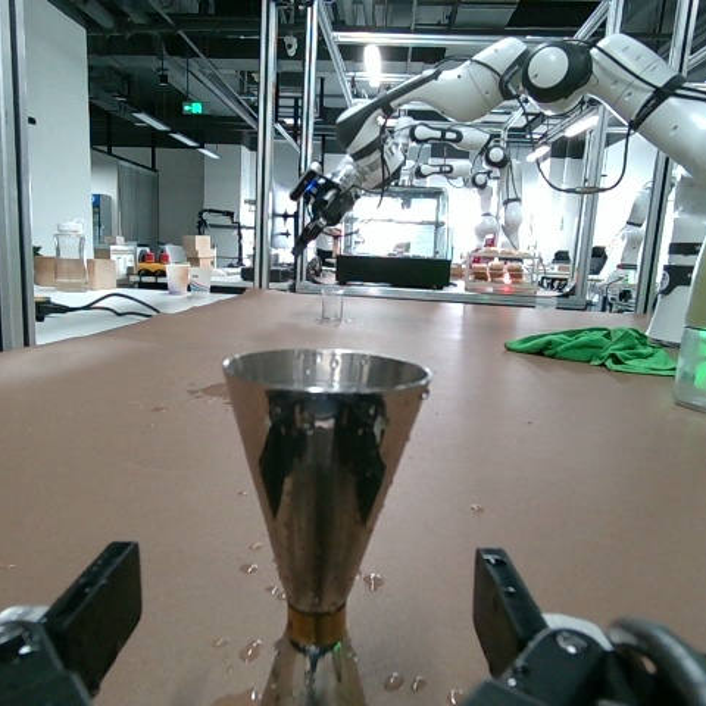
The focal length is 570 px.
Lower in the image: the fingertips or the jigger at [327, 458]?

the fingertips

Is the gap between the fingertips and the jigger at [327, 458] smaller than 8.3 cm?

yep

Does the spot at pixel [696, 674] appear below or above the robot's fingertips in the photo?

below

